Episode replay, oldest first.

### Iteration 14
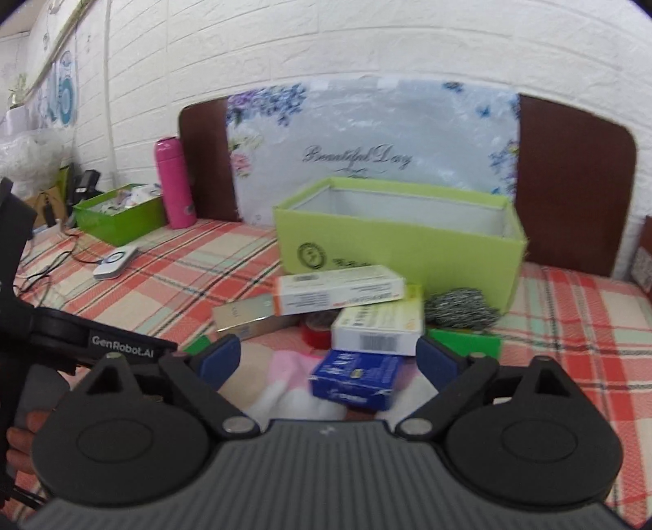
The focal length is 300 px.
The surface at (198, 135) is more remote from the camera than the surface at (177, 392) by 48.7 centimetres.

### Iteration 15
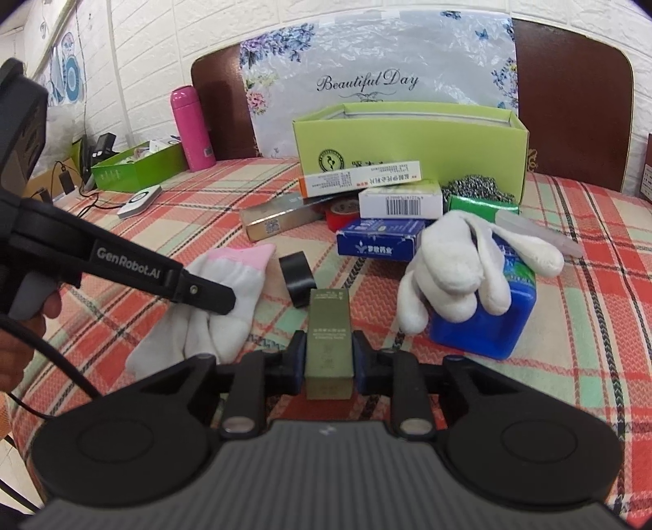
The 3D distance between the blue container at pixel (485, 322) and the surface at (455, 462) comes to 12.2 centimetres.
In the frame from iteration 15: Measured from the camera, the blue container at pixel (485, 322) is 14.7 centimetres away.
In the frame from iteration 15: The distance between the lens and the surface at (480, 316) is 14.7 centimetres.
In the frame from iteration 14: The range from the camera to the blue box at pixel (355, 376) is 19.2 centimetres.
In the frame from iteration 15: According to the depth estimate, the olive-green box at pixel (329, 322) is 13.5 centimetres from the camera.
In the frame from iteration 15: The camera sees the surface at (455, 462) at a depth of 4.3 centimetres.
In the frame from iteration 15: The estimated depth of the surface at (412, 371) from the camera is 8.2 centimetres.
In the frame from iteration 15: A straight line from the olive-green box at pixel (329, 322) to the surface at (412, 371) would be 5.8 centimetres long.
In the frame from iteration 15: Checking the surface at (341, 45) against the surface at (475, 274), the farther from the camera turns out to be the surface at (341, 45).
